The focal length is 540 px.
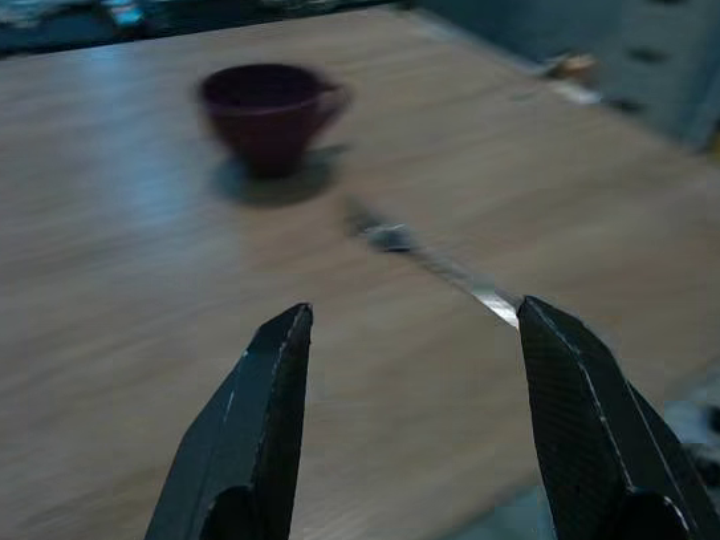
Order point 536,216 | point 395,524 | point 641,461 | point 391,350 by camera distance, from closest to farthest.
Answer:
point 641,461 < point 395,524 < point 391,350 < point 536,216

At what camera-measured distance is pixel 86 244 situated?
0.341 m

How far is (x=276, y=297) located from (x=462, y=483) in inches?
5.45

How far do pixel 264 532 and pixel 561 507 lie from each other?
42mm

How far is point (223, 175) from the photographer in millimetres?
402

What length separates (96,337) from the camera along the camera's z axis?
11.05 inches

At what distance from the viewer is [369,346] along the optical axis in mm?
274

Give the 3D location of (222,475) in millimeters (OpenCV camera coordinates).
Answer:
(-17, 25, 68)

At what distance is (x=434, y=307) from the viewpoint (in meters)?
0.295

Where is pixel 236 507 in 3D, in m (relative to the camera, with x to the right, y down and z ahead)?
(-0.015, 0.029, 0.067)

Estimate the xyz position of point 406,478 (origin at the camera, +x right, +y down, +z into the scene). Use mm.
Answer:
(19, 84, 222)

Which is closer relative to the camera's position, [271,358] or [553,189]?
[271,358]

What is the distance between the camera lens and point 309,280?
31.2cm

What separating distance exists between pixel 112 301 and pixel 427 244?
0.185m

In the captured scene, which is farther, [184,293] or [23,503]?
[184,293]

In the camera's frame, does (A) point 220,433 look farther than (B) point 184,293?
No

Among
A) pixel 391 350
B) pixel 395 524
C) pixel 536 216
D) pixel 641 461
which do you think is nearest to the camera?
pixel 641 461

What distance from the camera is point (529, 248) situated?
1.100 ft

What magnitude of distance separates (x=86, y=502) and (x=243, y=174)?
0.817ft

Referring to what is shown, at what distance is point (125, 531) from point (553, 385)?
184 millimetres

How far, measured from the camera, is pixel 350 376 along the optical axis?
0.260 meters

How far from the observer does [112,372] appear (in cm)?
26.3
